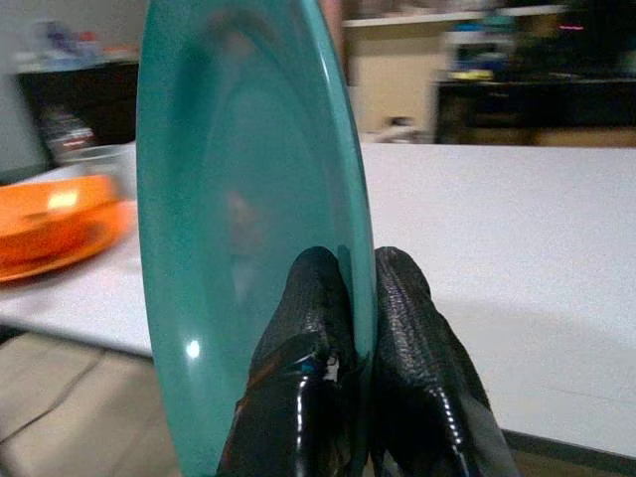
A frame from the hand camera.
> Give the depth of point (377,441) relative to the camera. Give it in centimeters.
Roughly 6.5 cm.
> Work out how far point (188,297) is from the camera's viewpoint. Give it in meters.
Roughly 0.205 m.
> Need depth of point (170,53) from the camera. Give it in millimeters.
Roughly 163 mm.
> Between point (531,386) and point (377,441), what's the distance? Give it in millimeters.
Roughly 239 mm.
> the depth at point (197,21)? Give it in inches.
Roughly 5.6 in.
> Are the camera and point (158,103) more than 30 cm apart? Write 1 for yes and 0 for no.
0
